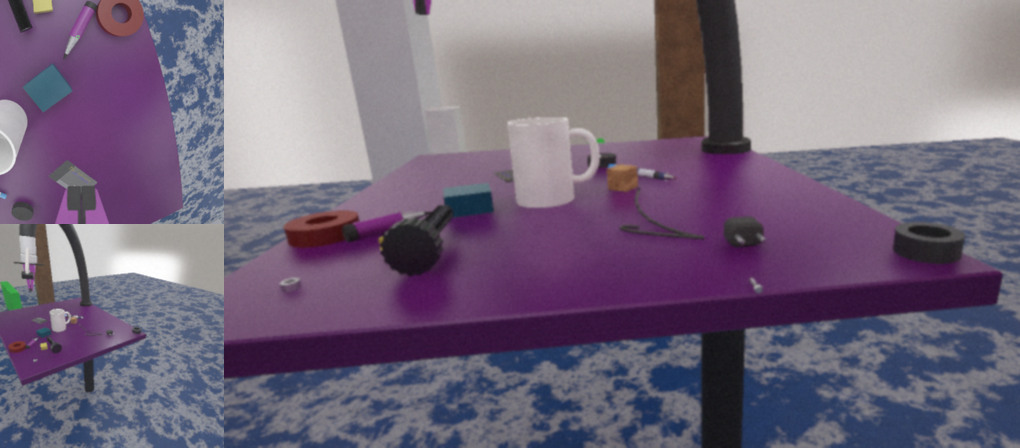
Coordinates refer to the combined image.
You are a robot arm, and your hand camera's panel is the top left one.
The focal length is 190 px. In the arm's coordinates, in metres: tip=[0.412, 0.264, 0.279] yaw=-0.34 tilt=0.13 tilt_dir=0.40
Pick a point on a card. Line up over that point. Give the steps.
Card: pixel (71, 176)
Where the gripper would land: (66, 92)
Offset right in the image ≈ 0.005 m
Offset up in the image ≈ -0.174 m
Image right, in the arm's axes = (cos(yaw), sin(yaw)) = (cos(-0.34), sin(-0.34)) = (0.943, -0.333)
Image up, in the arm's axes = (-sin(yaw), cos(yaw)) = (0.333, 0.943)
Move = offset right · image right + offset up · image up = 0.005 · (0.943, -0.333) + (-0.174) · (0.333, 0.943) = (-0.053, -0.166) m
Target = tip + move = (0.412, 0.264) + (-0.053, -0.166) = (0.359, 0.098) m
Length of the move = √((-0.053)² + (-0.166)²) = 0.174 m
Lined up before moving (within 0.02 m)? 0.174 ≥ 0.02, so no
